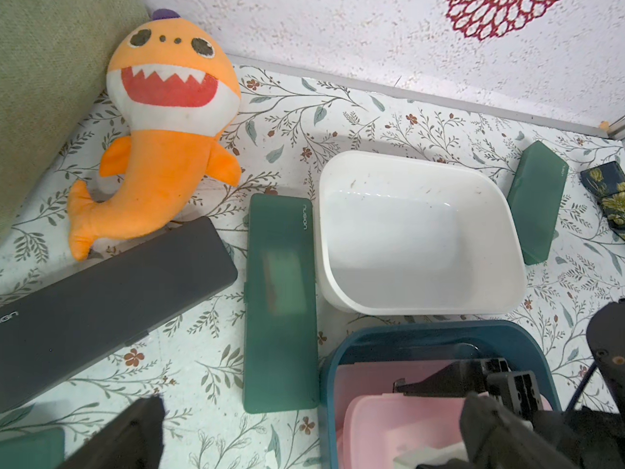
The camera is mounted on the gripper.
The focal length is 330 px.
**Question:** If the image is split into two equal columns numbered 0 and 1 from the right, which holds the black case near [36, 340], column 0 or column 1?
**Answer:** column 1

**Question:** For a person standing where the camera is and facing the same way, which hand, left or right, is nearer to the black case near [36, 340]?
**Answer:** left

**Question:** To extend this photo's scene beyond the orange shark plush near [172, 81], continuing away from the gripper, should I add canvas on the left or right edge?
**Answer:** left

